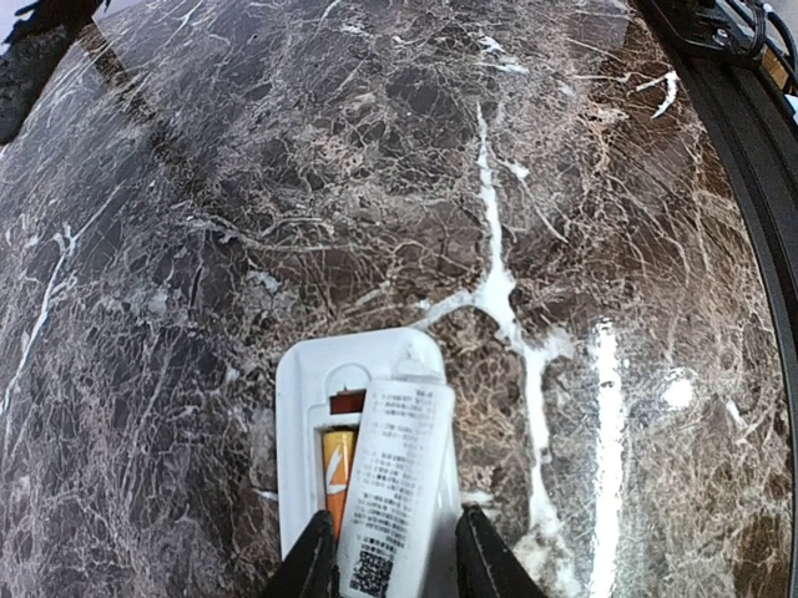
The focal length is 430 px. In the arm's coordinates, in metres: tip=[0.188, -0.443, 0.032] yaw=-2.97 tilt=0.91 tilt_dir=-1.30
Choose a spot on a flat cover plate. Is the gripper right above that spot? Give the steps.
Flat cover plate: pixel (393, 487)
Where the gripper would land: (398, 527)
Error right in the picture ≈ 0.000 m
Error up in the picture ≈ 0.010 m
Picture right, in the arm's axes = (cos(yaw), sin(yaw)) = (cos(-2.97), sin(-2.97)) = (-0.985, -0.171)
Picture up, in the arm's axes = (-sin(yaw), cos(yaw)) = (0.171, -0.985)
Move = error right * picture right + error up * picture up = 0.000 * (-0.985, -0.171) + 0.010 * (0.171, -0.985) = (0.002, -0.010) m
Target = tip + move = (0.188, -0.443) + (0.002, -0.010) = (0.190, -0.453) m
Length of the move = sqrt(0.002^2 + (-0.010)^2) = 0.010 m
Lined up (within 0.02 m)? 0.010 < 0.02, so yes
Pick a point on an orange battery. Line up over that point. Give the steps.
Orange battery: pixel (338, 467)
Where the gripper would land: (398, 527)
Error right in the picture ≈ -0.016 m
Error up in the picture ≈ 0.016 m
Picture right, in the arm's axes = (cos(yaw), sin(yaw)) = (cos(-2.97), sin(-2.97)) = (-0.985, -0.171)
Picture up, in the arm's axes = (-sin(yaw), cos(yaw)) = (0.171, -0.985)
Move = error right * picture right + error up * picture up = -0.016 * (-0.985, -0.171) + 0.016 * (0.171, -0.985) = (0.018, -0.013) m
Target = tip + move = (0.188, -0.443) + (0.018, -0.013) = (0.206, -0.456) m
Length of the move = sqrt(0.018^2 + (-0.013)^2) = 0.022 m
Already lined up (within 0.02 m)? 0.022 >= 0.02, so no
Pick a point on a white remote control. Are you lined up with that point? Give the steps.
White remote control: pixel (313, 388)
Where the gripper would land: (398, 527)
Error right in the picture ≈ -0.023 m
Error up in the picture ≈ 0.037 m
Picture right, in the arm's axes = (cos(yaw), sin(yaw)) = (cos(-2.97), sin(-2.97)) = (-0.985, -0.171)
Picture up, in the arm's axes = (-sin(yaw), cos(yaw)) = (0.171, -0.985)
Move = error right * picture right + error up * picture up = -0.023 * (-0.985, -0.171) + 0.037 * (0.171, -0.985) = (0.029, -0.033) m
Target = tip + move = (0.188, -0.443) + (0.029, -0.033) = (0.217, -0.476) m
Length of the move = sqrt(0.029^2 + (-0.033)^2) = 0.044 m
Lined up (within 0.02 m)? 0.044 >= 0.02, so no
